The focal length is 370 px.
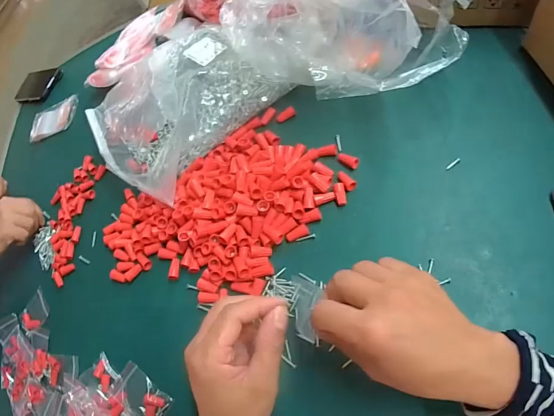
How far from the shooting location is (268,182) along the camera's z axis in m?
0.39

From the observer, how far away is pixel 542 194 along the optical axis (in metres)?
0.32

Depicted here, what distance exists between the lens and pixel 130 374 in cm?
35.7

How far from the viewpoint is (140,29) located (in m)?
0.59

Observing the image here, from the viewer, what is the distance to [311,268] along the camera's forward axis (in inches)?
14.15

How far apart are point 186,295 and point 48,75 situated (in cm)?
62.1

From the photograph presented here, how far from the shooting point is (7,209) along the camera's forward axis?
0.43 meters

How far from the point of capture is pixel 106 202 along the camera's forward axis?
0.48 meters

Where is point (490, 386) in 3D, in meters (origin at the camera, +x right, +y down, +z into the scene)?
(0.130, 0.108, 0.180)

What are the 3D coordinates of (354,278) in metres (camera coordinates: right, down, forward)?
(0.052, 0.047, 0.241)

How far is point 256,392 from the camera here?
232 millimetres

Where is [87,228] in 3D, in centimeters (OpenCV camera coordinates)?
(-26.4, 2.0, 46.5)

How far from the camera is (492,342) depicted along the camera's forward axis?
193mm

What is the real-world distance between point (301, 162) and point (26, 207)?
0.40 metres
